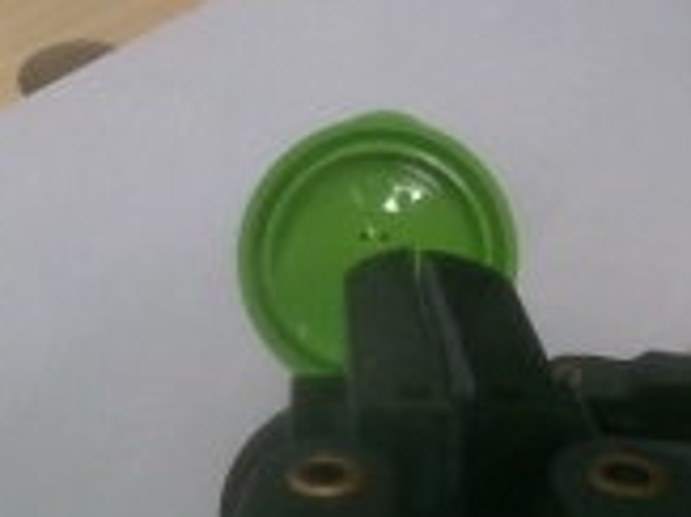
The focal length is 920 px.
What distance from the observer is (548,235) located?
12.36 inches

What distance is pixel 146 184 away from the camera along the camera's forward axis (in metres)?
0.312

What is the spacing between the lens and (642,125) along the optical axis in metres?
0.361

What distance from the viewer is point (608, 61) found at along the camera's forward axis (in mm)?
389

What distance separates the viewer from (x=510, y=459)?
0.082 m

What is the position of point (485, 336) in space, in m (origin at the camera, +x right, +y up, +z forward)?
(0.014, -0.008, 0.095)

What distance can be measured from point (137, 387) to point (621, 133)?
0.210m

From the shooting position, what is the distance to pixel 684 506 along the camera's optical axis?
0.229ft

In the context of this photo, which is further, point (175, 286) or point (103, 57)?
point (103, 57)

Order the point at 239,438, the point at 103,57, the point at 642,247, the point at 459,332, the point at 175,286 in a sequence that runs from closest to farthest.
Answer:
the point at 459,332 → the point at 239,438 → the point at 175,286 → the point at 642,247 → the point at 103,57

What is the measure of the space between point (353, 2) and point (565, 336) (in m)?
0.190

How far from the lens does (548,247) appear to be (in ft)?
1.016

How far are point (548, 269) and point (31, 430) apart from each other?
16.7 centimetres

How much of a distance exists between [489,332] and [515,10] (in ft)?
1.113

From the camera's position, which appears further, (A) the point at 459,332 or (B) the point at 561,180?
(B) the point at 561,180

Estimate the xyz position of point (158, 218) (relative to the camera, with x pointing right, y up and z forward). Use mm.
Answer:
(-61, 13, 302)

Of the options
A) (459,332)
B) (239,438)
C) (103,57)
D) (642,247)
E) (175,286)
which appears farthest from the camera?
(103,57)

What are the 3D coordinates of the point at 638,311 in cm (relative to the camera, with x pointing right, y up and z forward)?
(9.3, -1.7, 29.4)

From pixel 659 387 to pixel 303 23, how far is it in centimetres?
27.1

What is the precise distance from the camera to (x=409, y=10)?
401 millimetres

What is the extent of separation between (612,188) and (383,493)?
280 mm

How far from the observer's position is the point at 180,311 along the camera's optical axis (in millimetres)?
276
